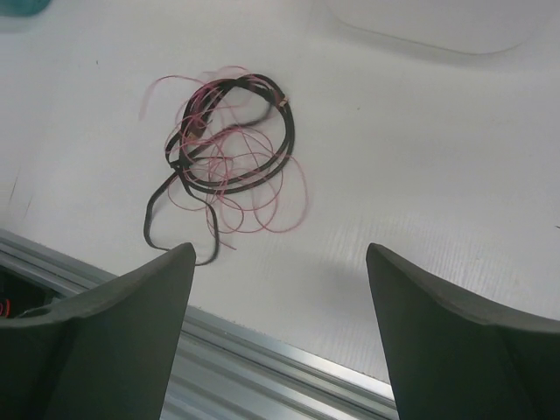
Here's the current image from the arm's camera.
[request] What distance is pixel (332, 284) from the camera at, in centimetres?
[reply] 34.4 cm.
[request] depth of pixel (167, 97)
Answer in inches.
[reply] 17.1 in.
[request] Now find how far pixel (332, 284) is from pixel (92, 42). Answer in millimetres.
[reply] 477 mm.
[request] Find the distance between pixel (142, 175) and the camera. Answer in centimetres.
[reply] 43.0 cm.
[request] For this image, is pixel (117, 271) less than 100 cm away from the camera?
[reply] Yep.
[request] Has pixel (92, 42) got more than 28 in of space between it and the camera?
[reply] Nope.
